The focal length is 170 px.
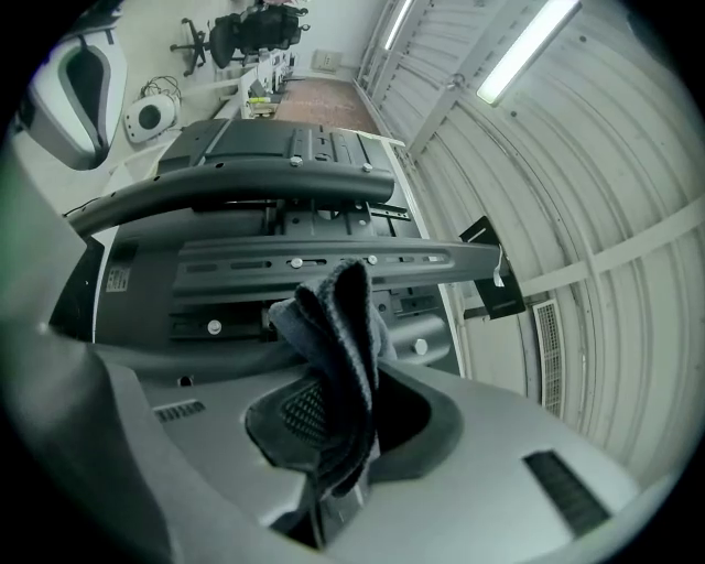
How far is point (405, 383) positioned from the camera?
7.0 cm

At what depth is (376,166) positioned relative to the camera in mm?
459

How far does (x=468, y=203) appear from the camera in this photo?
136.9 centimetres

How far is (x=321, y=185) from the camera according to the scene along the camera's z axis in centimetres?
18.2

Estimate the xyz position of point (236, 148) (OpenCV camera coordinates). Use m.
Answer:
(-0.307, -0.332, 0.305)

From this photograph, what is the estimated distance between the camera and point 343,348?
0.07 m

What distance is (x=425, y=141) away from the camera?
1713mm

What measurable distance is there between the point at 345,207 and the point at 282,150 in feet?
1.03

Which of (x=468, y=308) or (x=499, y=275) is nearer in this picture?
(x=499, y=275)

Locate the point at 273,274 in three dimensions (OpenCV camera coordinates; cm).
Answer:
(-8.5, -0.3, 16.1)

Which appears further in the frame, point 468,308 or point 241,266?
point 468,308

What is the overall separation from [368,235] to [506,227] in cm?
151.5

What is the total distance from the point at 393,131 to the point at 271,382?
302.9 centimetres

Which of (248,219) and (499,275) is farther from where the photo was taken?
(499,275)

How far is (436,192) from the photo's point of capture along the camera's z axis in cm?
171.9

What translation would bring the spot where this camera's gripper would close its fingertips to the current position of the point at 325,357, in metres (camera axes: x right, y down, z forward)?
(-0.009, -0.011, -0.024)

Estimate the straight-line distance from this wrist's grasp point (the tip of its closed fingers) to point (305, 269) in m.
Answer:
0.10

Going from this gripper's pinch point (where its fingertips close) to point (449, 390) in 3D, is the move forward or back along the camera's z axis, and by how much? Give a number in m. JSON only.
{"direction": "back", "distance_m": 0.050}

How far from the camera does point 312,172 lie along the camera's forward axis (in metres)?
0.17

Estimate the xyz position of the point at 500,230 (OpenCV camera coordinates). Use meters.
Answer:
(1.205, -0.394, 1.110)

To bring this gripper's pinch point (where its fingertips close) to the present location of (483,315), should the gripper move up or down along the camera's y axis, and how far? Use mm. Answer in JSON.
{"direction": "down", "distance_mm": 253}

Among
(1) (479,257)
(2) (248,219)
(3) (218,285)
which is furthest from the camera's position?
(1) (479,257)

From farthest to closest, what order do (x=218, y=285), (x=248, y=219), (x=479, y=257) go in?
(x=479, y=257) → (x=248, y=219) → (x=218, y=285)

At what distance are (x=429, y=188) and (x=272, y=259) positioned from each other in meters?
2.21

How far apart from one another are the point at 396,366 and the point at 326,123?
2.86 meters

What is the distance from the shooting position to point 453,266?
23.8 cm

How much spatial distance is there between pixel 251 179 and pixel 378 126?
10.125 feet
